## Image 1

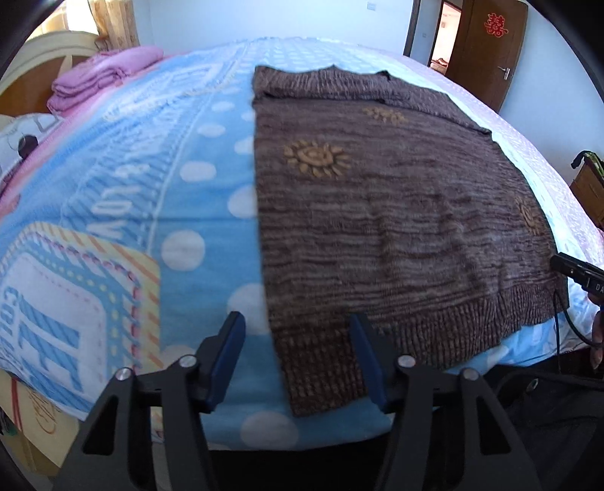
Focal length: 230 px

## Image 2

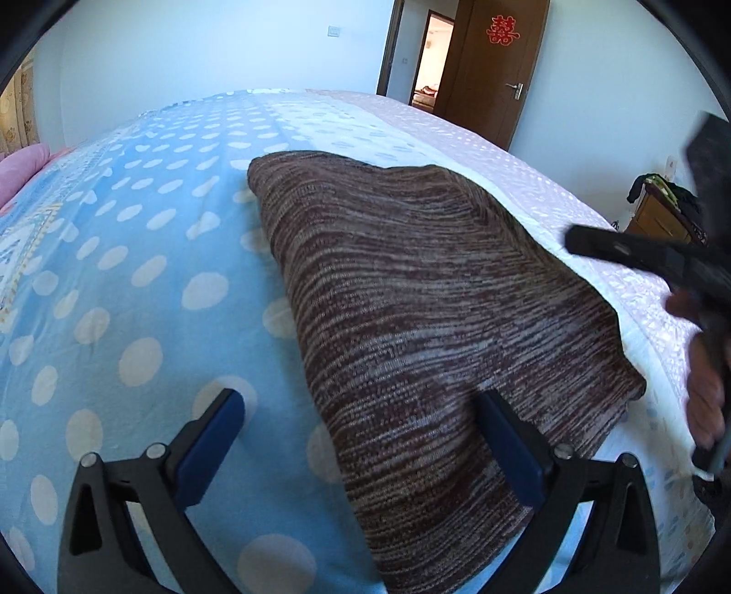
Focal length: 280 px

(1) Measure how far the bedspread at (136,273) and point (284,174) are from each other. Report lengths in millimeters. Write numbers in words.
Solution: one hundred twenty-three millimetres
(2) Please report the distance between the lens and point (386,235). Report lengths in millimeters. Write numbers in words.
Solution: one hundred thirty-nine millimetres
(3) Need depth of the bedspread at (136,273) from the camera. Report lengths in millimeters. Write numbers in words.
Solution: one hundred forty-eight millimetres
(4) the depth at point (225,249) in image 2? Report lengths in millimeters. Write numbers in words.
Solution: one hundred seventy-two millimetres
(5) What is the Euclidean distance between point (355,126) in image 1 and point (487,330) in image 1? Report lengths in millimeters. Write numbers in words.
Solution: two hundred twenty-eight millimetres
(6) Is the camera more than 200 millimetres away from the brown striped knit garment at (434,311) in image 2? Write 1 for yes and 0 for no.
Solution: 0
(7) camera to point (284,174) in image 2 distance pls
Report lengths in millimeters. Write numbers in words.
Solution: one hundred sixty millimetres
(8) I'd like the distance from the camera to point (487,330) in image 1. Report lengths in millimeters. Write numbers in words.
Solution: one hundred twelve millimetres
